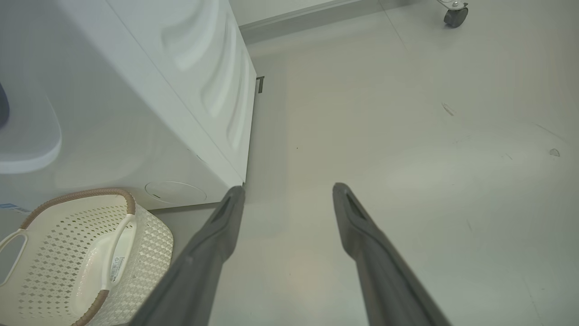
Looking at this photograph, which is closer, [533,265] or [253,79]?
[533,265]

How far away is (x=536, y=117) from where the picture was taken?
17.24 inches

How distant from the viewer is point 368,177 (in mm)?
453

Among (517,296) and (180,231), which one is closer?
(517,296)

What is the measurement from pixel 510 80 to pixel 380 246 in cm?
68.7

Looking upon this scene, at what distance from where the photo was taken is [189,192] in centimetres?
42.9

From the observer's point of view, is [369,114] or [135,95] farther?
[369,114]

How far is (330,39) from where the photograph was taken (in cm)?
74.4

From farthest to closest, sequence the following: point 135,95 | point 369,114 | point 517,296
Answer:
point 369,114 → point 517,296 → point 135,95

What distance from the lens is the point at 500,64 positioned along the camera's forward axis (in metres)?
0.533

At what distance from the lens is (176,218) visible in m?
0.501

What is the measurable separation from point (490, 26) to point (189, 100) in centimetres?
84.0

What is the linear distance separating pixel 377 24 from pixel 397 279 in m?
0.872

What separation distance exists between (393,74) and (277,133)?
0.351 m

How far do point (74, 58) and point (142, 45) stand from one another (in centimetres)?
7.3

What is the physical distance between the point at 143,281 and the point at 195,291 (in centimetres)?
40.7

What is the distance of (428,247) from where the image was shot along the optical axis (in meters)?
0.359

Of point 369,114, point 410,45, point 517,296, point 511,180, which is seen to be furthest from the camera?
point 410,45

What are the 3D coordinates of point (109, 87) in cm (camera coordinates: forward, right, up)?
(22.3, -18.8, 7.7)

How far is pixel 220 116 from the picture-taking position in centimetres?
41.7

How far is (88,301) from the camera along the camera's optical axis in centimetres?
43.7

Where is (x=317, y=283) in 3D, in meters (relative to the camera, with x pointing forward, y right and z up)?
(0.369, 0.046, -0.205)

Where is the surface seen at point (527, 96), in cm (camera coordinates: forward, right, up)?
(46.9, 53.1, 14.6)
